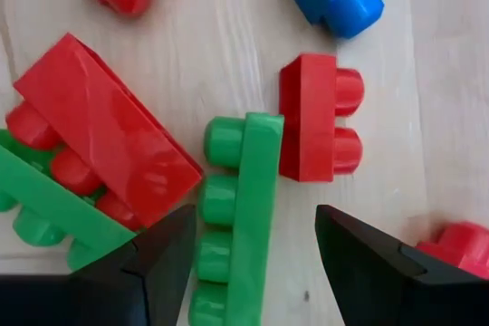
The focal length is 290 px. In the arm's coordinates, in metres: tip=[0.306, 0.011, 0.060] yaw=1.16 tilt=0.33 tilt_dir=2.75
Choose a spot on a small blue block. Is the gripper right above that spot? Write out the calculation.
Small blue block: at (348, 14)
Where the gripper would land: (250, 199)
Error right in the picture: about 0.049 m
Error up in the picture: about 0.093 m
Picture right, in the arm's axes = (cos(yaw), sin(yaw)) = (cos(1.16), sin(1.16)) = (0.399, 0.917)
Picture up, in the arm's axes = (-sin(yaw), cos(yaw)) = (-0.917, 0.399)
Move = error right * picture right + error up * picture up = 0.049 * (0.399, 0.917) + 0.093 * (-0.917, 0.399) = (-0.066, 0.082) m
New position = tip + move = (0.306, 0.011) + (-0.066, 0.082) = (0.240, 0.093) m
Length of the move = sqrt((-0.066)^2 + 0.082^2) = 0.105 m
Lined up (within 0.02 m)? 0.105 >= 0.02, so no
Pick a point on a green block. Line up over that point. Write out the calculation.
Green block: at (243, 140)
Where the gripper would land: (250, 199)
Error right in the picture: about -0.004 m
Error up in the picture: about 0.029 m
Picture right, in the arm's axes = (cos(yaw), sin(yaw)) = (cos(1.16), sin(1.16)) = (0.399, 0.917)
Picture up, in the arm's axes = (-sin(yaw), cos(yaw)) = (-0.917, 0.399)
Move = error right * picture right + error up * picture up = -0.004 * (0.399, 0.917) + 0.029 * (-0.917, 0.399) = (-0.028, 0.008) m
New position = tip + move = (0.306, 0.011) + (-0.028, 0.008) = (0.278, 0.019) m
Length of the move = sqrt((-0.028)^2 + 0.008^2) = 0.029 m
Lined up before the move (within 0.02 m)? 0.029 >= 0.02, so no
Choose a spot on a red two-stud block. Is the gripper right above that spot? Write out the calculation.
Red two-stud block: at (321, 87)
Where the gripper would land: (250, 199)
Error right in the picture: about 0.035 m
Error up in the picture: about 0.055 m
Picture right, in the arm's axes = (cos(yaw), sin(yaw)) = (cos(1.16), sin(1.16)) = (0.399, 0.917)
Picture up, in the arm's axes = (-sin(yaw), cos(yaw)) = (-0.917, 0.399)
Move = error right * picture right + error up * picture up = 0.035 * (0.399, 0.917) + 0.055 * (-0.917, 0.399) = (-0.036, 0.054) m
New position = tip + move = (0.306, 0.011) + (-0.036, 0.054) = (0.270, 0.065) m
Length of the move = sqrt((-0.036)^2 + 0.054^2) = 0.065 m
Lined up (within 0.02 m)? 0.065 >= 0.02, so no
